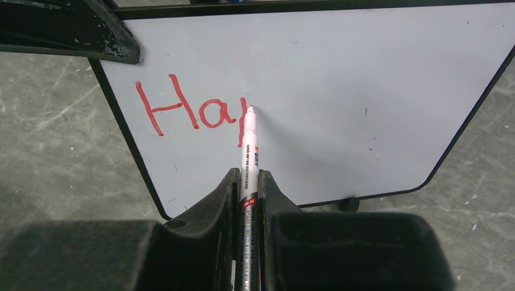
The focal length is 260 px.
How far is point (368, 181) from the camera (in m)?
0.288
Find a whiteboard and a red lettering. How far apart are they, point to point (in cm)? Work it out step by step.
Whiteboard: at (364, 81), depth ≈ 20.2 cm
Red lettering: at (215, 101), depth ≈ 19.4 cm
Offset across the image ≈ 11.4 cm
Depth offset = 20.2 - 19.4 = 0.8 cm
Straight-line distance = √(offset across the image² + depth offset²) = √(11.4² + 0.8²) = 11.4 cm
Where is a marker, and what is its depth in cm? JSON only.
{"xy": [247, 279], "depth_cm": 9.7}
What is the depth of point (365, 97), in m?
0.212
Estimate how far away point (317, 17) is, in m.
0.165
